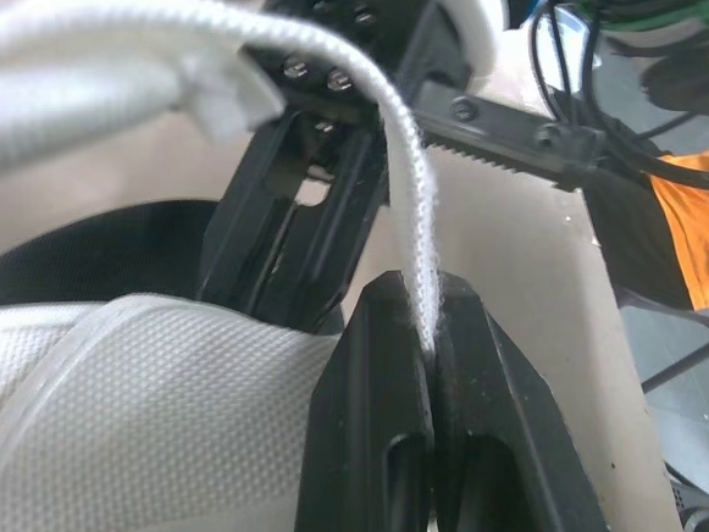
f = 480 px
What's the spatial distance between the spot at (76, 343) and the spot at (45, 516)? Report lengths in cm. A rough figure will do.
3

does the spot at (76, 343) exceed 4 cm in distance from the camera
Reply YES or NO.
YES

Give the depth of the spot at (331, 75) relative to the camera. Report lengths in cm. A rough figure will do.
10

